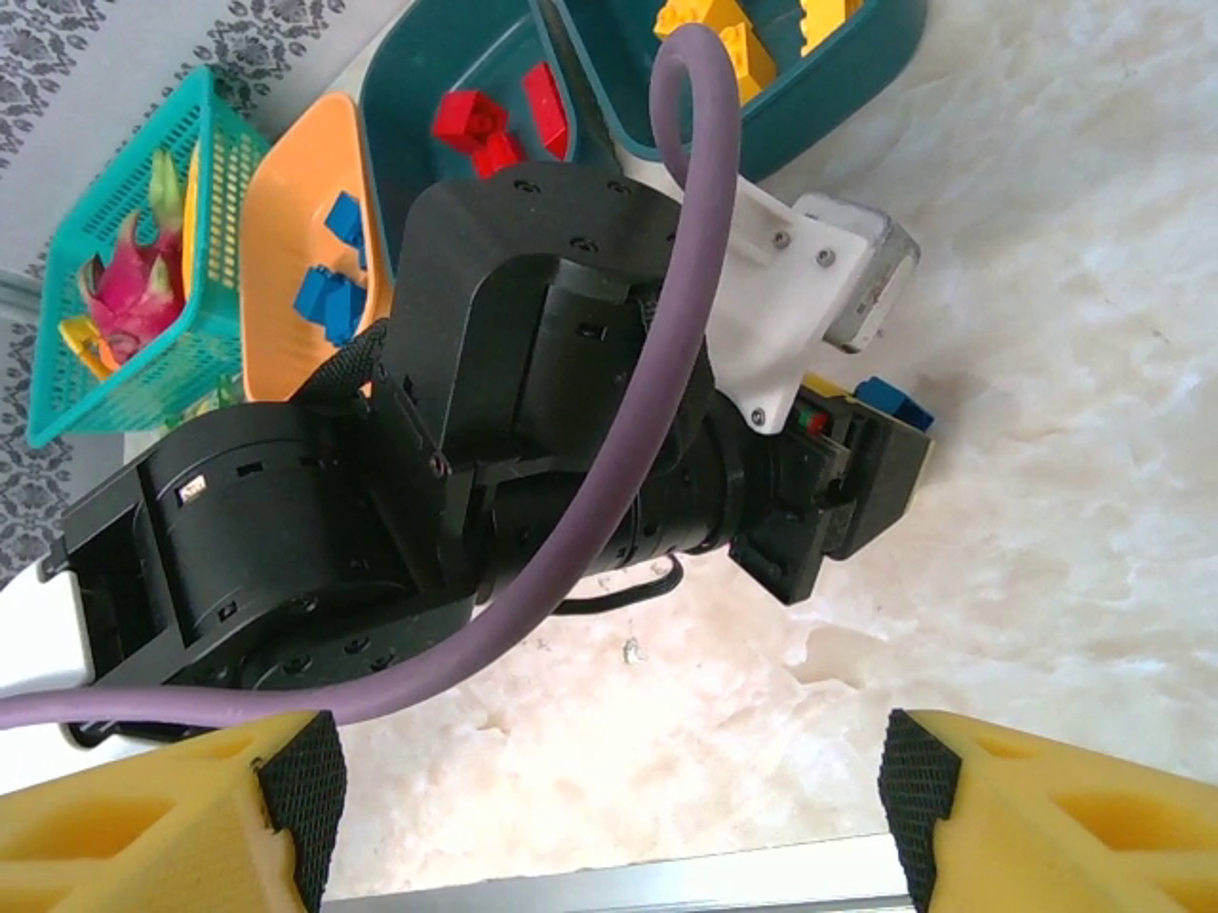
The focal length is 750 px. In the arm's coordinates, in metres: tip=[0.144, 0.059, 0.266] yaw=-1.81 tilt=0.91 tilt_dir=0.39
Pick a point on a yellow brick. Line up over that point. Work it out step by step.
Yellow brick: pixel (754, 67)
Going straight down, the gripper lands at: (1003, 676)
Error right in the picture: about -0.073 m
Error up in the picture: about 0.300 m
Picture right, in the arm's axes = (cos(yaw), sin(yaw)) = (cos(-1.81), sin(-1.81)) = (-0.237, -0.972)
Picture up, in the arm's axes = (-sin(yaw), cos(yaw)) = (0.972, -0.237)
Move = error right * picture right + error up * picture up = -0.073 * (-0.237, -0.972) + 0.300 * (0.972, -0.237) = (0.309, 0.000) m
Target = tip + move = (0.144, 0.059) + (0.309, 0.000) = (0.453, 0.059) m
Length of the move = sqrt(0.309^2 + 0.000^2) = 0.309 m
Already lined up (within 0.02 m)? 0.309 >= 0.02, so no
